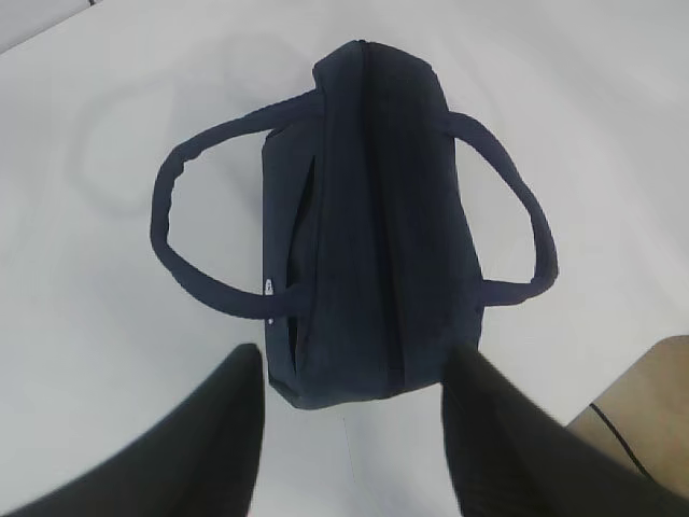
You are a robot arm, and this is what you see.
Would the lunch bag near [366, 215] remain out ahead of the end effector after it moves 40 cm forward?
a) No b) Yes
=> a)
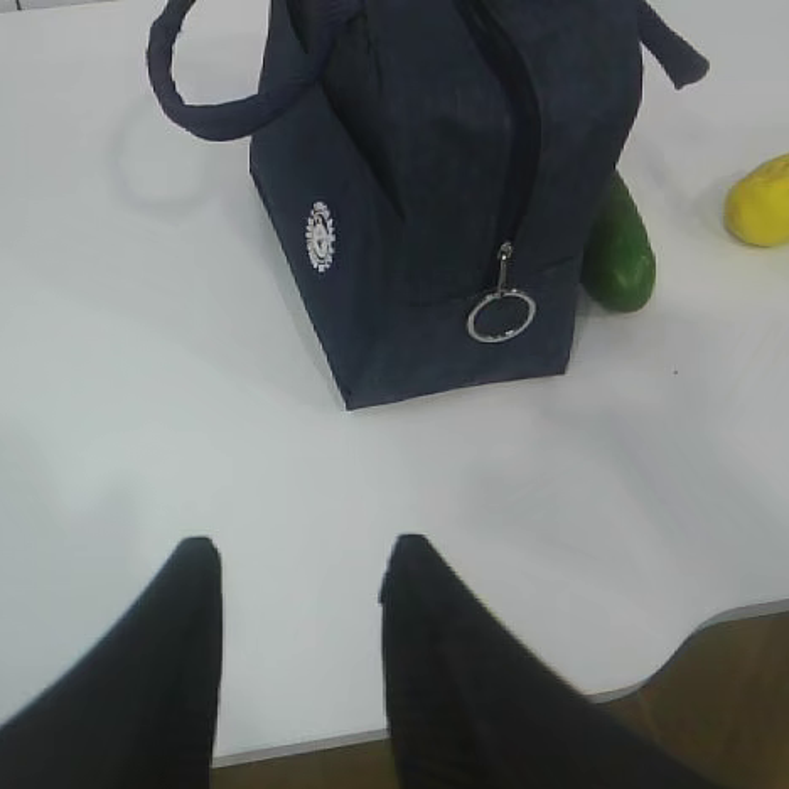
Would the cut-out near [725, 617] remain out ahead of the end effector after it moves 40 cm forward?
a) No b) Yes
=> a)
